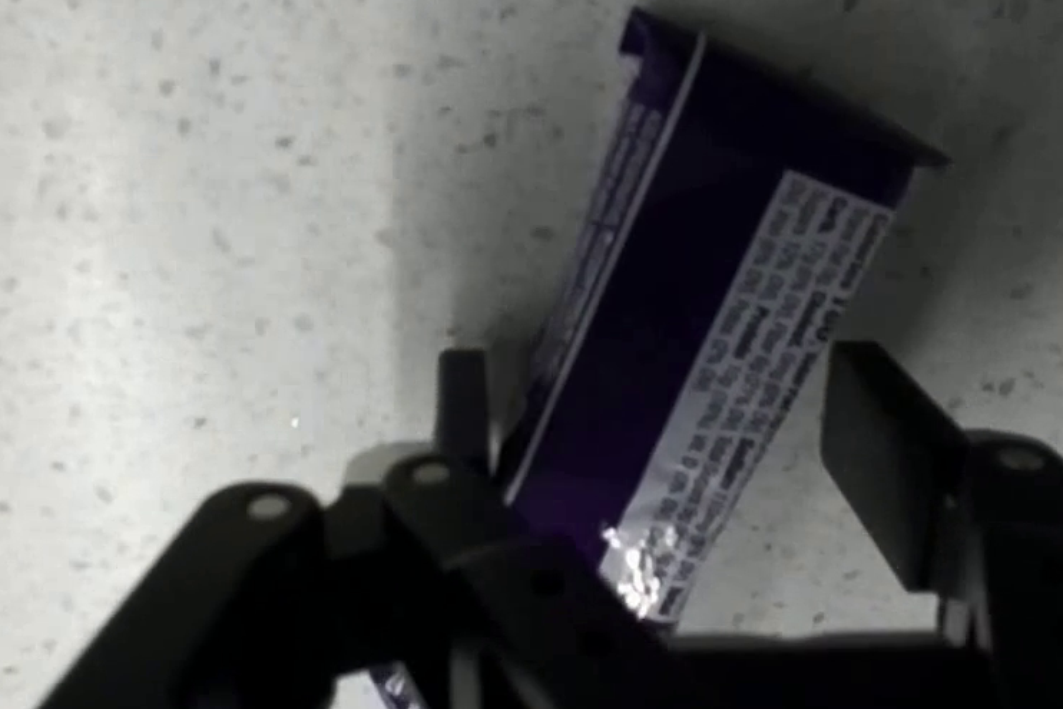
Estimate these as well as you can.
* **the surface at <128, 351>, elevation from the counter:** 0mm
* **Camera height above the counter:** 159mm
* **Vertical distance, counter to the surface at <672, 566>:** 22mm
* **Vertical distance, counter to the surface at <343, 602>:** 57mm
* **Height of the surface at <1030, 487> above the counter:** 59mm
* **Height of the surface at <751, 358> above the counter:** 19mm
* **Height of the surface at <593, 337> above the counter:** 18mm
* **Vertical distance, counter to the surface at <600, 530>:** 20mm
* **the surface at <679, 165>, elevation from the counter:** 16mm
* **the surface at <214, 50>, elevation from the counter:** 0mm
